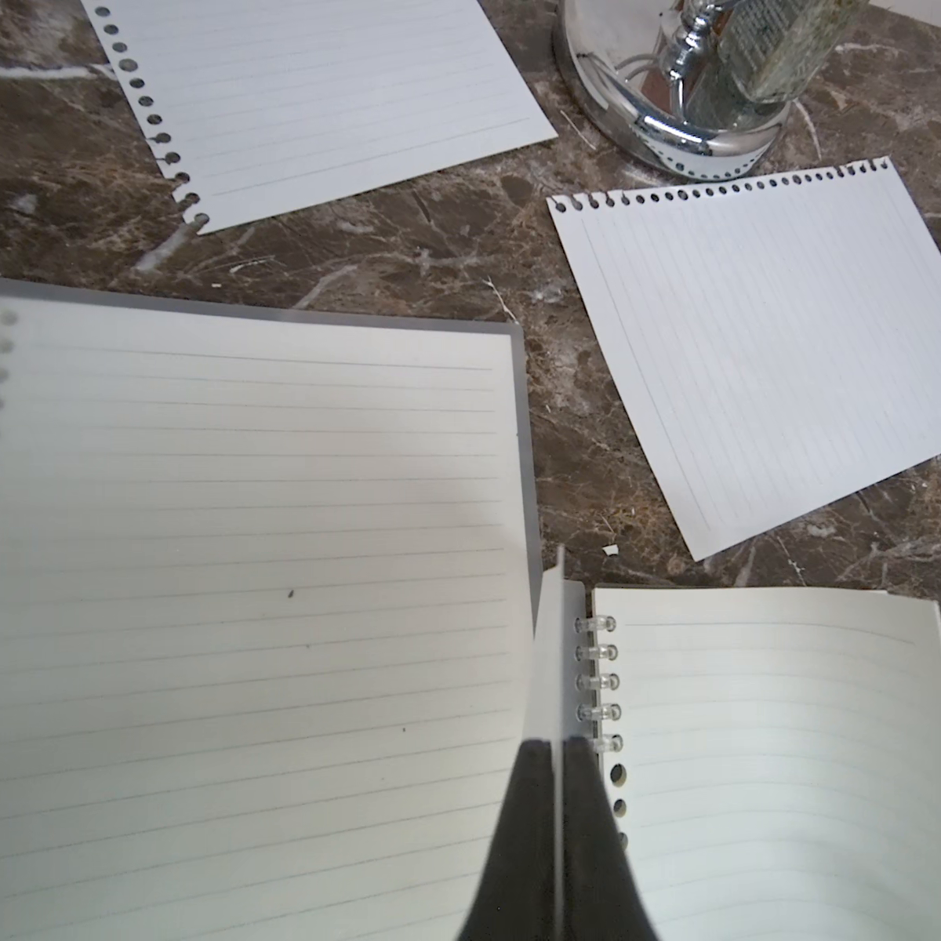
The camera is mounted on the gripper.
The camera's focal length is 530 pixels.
Lining the jaws up with the lined page located at column 297, row 103 requires a translation of 11.4 centimetres to the left and 11.8 centimetres up.
The z-distance from the camera to the lined notebook located at column 213, row 710 is 16.3 centimetres.
The side offset from the fingertips to the lined notebook located at column 213, row 710 works out to 10.4 centimetres to the left.
